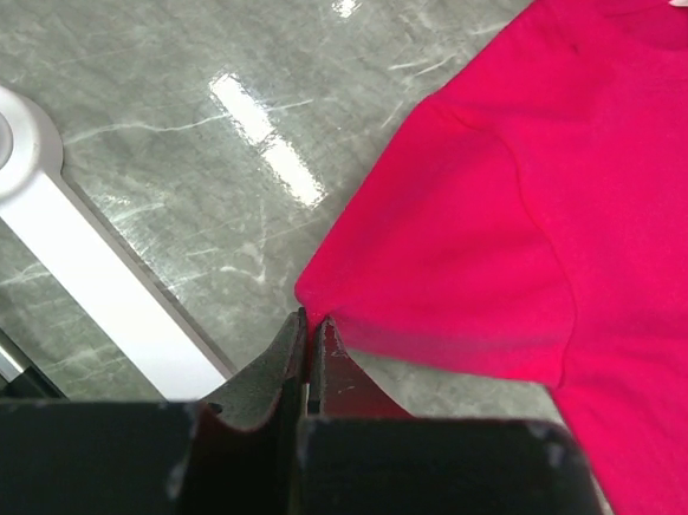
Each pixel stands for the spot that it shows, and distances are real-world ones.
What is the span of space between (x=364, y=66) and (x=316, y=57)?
2.8 centimetres

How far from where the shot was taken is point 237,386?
8.6 centimetres

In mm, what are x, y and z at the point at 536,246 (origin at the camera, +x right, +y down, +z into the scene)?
(114, -7, 276)

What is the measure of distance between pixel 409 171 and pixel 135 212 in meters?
0.15

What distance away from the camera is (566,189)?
0.28 m

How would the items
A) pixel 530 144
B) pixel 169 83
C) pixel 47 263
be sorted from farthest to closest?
1. pixel 530 144
2. pixel 169 83
3. pixel 47 263

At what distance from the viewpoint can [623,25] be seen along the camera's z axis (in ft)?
0.92

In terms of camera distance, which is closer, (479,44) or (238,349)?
(238,349)

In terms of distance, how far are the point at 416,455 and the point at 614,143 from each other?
0.31 m

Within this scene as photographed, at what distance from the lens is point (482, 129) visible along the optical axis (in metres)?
0.27

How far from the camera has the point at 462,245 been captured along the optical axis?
266 millimetres

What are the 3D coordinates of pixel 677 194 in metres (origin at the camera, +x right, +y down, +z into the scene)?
(0.210, -0.040, 0.295)

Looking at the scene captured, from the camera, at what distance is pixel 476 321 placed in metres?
0.26

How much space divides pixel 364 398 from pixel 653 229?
28.7cm

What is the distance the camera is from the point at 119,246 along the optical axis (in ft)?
0.78

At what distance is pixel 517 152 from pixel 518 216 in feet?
0.12

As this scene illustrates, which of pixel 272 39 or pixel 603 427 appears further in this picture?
pixel 603 427

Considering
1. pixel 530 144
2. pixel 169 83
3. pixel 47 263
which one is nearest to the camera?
pixel 47 263

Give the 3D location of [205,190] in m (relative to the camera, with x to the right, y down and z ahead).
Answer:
(-0.075, -0.036, 0.247)

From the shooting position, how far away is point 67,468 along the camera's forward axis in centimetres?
3.0

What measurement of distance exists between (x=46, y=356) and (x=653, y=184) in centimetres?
36.5

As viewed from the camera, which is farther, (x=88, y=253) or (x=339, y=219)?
(x=339, y=219)

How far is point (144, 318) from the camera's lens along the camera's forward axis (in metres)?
0.23
